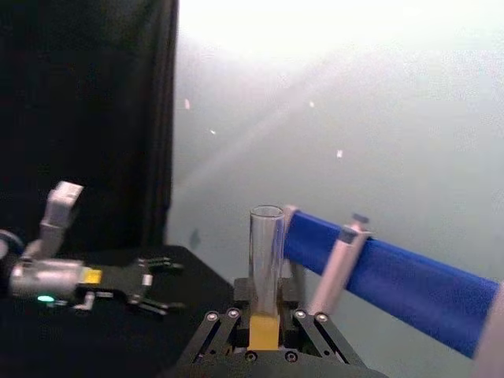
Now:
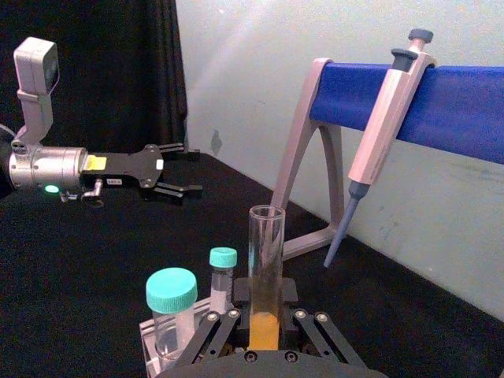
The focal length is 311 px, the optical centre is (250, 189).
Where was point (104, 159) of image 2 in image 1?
[99, 273]
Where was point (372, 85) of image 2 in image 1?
[327, 240]
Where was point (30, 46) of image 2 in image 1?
[63, 190]
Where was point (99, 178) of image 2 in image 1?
[91, 291]
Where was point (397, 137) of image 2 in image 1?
[346, 288]
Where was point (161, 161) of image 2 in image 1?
[148, 276]
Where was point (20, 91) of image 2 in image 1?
[45, 223]
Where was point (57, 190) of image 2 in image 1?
[51, 299]
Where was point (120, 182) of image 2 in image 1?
[109, 295]
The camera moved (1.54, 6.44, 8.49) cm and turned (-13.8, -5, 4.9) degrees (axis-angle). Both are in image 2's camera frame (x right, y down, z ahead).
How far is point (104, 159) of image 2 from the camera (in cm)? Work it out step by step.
Match in image 1: (99, 273)
Lens distortion: small
Without the rotation = (99, 273) rotated by (13.8, 5, -4.9) degrees = (140, 205)
Disparity in y = 205 - 159 = 46 px
Pixels from centre = 205 - 189 = 16 px
Depth = (focal length * move down - pixels from centre * move ahead) / disparity = (311 * 6.44 - 16 * 8.49) / 46 = (2002.84 - 135.84) / 46 = 1867 / 46 = 40.6 cm
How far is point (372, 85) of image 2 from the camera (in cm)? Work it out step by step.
Match in image 1: (327, 240)
Lens distortion: small
Without the rotation = (327, 240) rotated by (13.8, 5, -4.9) degrees = (357, 157)
Disparity in y = 157 - 85 = 72 px
Pixels from centre = 157 - 189 = -32 px
Depth = (focal length * move down - pixels from centre * move ahead) / disparity = (311 * 6.44 - (-32) * 8.49) / 72 = (2002.84 - (-271.68)) / 72 = 2274.52 / 72 = 31.6 cm
